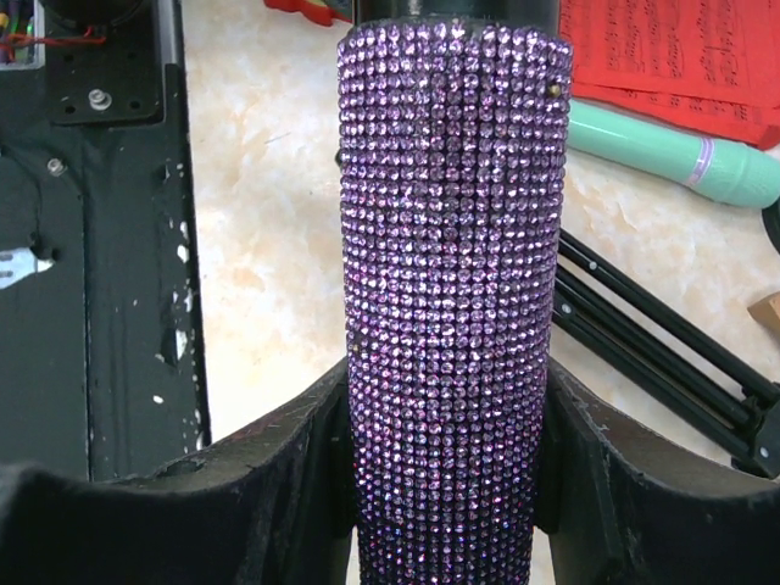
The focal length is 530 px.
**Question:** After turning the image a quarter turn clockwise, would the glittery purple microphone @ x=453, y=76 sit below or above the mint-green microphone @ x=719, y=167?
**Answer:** Above

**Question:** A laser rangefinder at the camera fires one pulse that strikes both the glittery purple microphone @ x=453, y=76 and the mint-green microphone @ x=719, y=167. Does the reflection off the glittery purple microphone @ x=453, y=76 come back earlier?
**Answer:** Yes

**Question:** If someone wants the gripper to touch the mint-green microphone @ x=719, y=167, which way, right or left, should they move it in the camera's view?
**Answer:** Right

